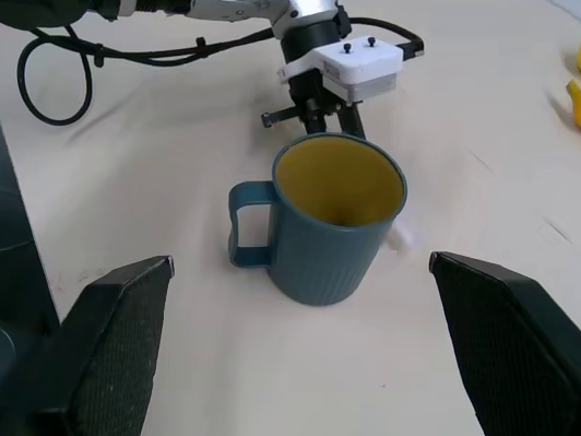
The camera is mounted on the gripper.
Q: Which of these two is further from the camera: the spot at (79, 153), the spot at (345, 257)?
A: The spot at (79, 153) is more distant.
Q: Does the spot at (281, 432) fall at a range of less than 17 cm from the camera?
A: No.
Q: How far apart, point to point, are the spot at (169, 195) and the spot at (281, 432)? Roughly is fine.
A: Looks like 20 cm.
Q: Please compute the straight-line distance between the spot at (345, 257) and the spot at (79, 153). Roughly is fine.
A: About 26 cm apart.
Q: Guess how far the spot at (7, 105) is from the lens. Roughly is fine.
A: It's about 39 cm away.
Q: Check whether the distance from the camera to the spot at (149, 222) is below 20 cm.
A: No.
Q: Give me the direct distance from the spot at (7, 105) to the spot at (81, 174). Roughly is fine.
A: That's roughly 12 cm.
Q: how far away is the spot at (81, 174) from the camera in this shot
Roughly is fine.
A: Looks like 35 cm.
